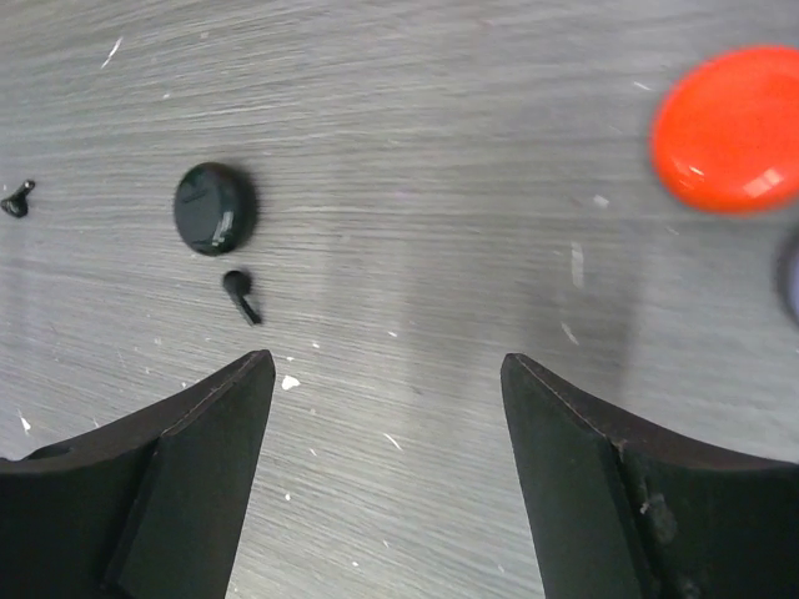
Verify: TCP axis passes within 0.05 metres of the earbud near [237, 281].
A: Yes
B: No
Answer:
B
sideways move needed to align with the orange disc near [725, 131]?
A: right: 0.101 metres
B: left: 0.101 metres
Answer:
A
Still short of the earbud near [237, 281] after the jaws advance 0.04 metres straight ahead?
A: Yes
B: No
Answer:
A
Tell me the distance from the viewpoint to the orange disc near [725, 131].
A: 0.294 metres
B: 0.144 metres
C: 0.070 metres
Answer:
B
